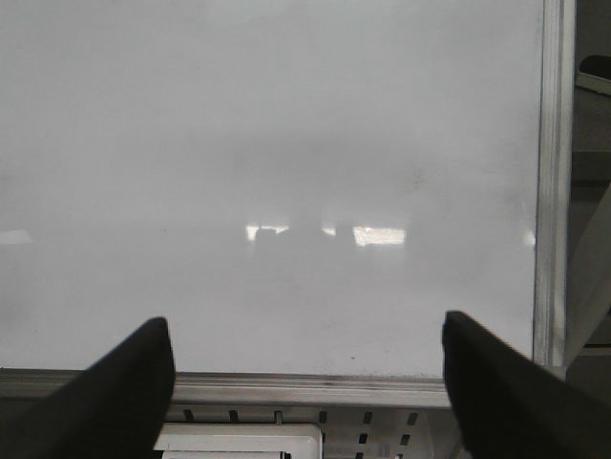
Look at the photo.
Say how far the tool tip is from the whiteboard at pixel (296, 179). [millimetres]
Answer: approx. 191 mm
